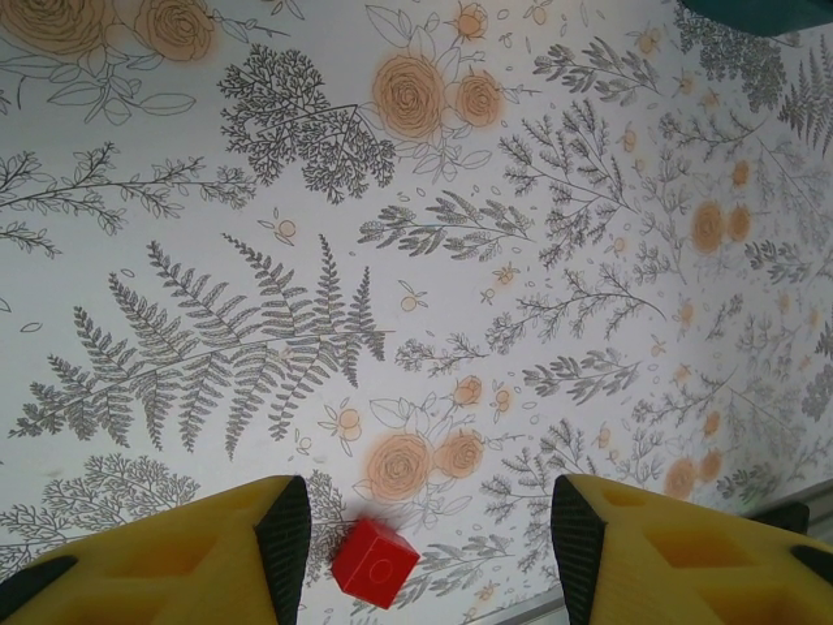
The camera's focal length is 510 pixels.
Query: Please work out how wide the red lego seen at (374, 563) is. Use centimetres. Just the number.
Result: 3.7
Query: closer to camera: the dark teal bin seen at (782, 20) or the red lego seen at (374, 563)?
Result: red lego
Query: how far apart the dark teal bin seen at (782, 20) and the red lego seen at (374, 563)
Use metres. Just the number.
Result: 0.416
